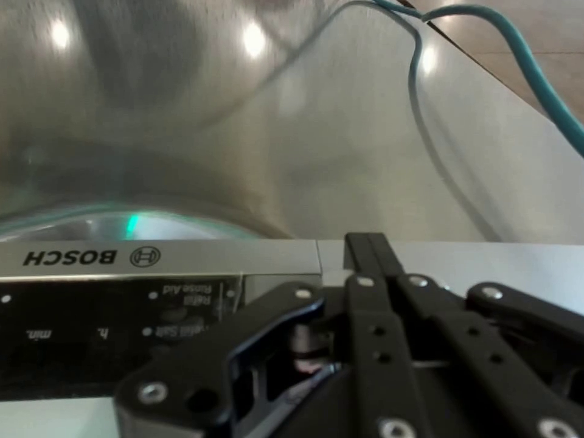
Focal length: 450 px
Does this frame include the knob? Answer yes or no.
no
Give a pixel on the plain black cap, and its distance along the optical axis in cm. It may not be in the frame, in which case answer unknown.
unknown
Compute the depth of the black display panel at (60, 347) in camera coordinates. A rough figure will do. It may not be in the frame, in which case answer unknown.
15 cm
